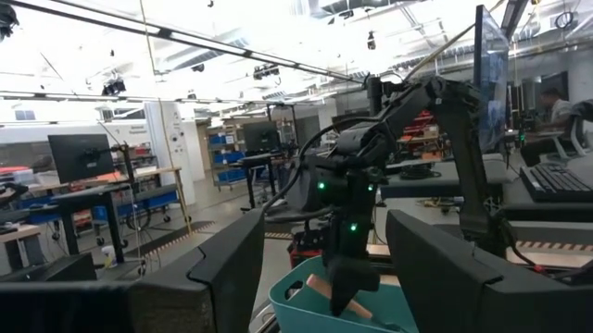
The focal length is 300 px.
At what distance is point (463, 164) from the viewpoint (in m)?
0.588

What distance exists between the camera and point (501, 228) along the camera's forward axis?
60.0cm

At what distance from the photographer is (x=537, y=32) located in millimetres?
4443

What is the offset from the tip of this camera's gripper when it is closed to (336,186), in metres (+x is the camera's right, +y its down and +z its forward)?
(0.041, 0.004, 0.296)

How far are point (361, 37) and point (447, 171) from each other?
4617mm

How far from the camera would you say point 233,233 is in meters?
0.082

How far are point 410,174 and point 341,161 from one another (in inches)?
31.82

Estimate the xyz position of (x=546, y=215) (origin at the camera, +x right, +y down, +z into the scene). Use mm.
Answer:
(723, 134, 867)

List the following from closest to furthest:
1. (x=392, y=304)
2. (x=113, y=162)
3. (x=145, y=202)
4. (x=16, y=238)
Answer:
(x=392, y=304) < (x=16, y=238) < (x=113, y=162) < (x=145, y=202)

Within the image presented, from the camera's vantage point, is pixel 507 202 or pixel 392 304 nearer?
pixel 392 304

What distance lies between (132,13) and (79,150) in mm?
1359

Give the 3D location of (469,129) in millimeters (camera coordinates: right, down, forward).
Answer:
(313, -74, 549)

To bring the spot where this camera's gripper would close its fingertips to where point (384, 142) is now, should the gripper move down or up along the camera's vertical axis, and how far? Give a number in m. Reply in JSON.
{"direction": "up", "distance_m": 0.056}

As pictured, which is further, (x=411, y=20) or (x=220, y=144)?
(x=220, y=144)

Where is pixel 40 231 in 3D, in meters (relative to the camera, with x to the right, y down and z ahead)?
(-1.846, 0.446, 2.114)

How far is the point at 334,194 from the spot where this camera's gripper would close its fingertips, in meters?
0.299

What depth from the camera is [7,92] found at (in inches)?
152.79

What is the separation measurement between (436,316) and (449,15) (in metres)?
5.582

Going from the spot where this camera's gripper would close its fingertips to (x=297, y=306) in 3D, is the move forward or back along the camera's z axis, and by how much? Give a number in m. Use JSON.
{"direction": "forward", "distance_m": 0.435}

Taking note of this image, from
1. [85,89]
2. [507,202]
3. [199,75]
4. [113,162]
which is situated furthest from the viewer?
[199,75]

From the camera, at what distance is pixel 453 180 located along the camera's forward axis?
3.286ft

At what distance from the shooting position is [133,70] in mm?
4898

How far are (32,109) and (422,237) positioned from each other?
5654 millimetres

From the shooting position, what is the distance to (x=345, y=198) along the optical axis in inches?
16.47

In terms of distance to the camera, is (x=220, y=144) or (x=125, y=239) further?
(x=220, y=144)

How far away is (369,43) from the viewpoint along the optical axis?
5000 mm

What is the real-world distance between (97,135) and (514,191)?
3327mm
